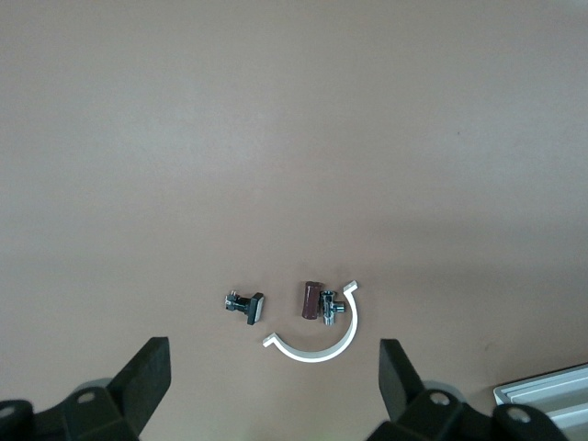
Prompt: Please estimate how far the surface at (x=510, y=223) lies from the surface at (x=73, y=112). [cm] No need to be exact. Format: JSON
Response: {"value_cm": 77}

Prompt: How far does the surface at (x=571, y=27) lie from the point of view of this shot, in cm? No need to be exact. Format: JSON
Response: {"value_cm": 56}

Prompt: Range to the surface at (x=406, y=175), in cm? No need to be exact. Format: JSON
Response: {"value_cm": 60}

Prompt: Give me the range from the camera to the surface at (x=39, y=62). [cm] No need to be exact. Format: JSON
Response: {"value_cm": 60}

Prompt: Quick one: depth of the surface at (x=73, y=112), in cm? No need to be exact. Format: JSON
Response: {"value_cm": 61}

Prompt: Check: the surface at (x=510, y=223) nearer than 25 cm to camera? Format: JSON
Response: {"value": false}

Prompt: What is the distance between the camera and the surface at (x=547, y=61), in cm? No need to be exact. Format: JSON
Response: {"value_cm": 57}

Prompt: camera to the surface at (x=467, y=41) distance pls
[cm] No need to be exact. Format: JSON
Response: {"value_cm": 57}

